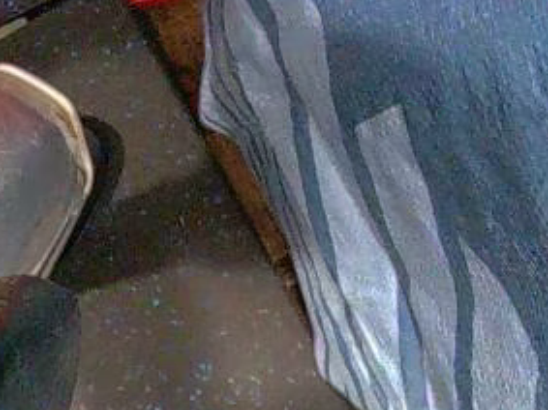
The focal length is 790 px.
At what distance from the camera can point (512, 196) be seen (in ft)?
0.62

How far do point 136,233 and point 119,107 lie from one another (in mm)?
95

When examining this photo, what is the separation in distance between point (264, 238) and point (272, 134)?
268mm

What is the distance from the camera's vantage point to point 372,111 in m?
0.24

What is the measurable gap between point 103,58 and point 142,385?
25.1 cm

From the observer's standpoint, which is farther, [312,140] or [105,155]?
[105,155]

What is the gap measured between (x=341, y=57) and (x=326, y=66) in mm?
13

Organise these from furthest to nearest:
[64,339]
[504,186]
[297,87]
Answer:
[297,87] > [504,186] > [64,339]

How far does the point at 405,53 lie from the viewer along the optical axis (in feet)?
0.68

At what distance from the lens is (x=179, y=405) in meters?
0.60

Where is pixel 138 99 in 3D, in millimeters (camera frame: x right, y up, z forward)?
(-102, 78, 590)

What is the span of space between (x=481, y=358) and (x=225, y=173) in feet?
1.22

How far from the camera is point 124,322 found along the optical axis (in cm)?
59.4

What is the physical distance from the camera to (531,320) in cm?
20.9

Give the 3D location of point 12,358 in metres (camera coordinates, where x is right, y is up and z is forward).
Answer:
(-0.025, -0.014, 0.071)

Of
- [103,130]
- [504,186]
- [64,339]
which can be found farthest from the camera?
[103,130]

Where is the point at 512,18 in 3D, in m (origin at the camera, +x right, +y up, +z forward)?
(0.048, 0.037, 0.164)

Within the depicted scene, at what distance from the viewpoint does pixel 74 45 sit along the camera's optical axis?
582 mm

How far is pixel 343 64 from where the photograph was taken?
243 millimetres

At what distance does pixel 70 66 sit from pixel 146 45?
0.192ft

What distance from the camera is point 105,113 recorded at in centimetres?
58.8

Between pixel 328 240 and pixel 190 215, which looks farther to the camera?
pixel 190 215
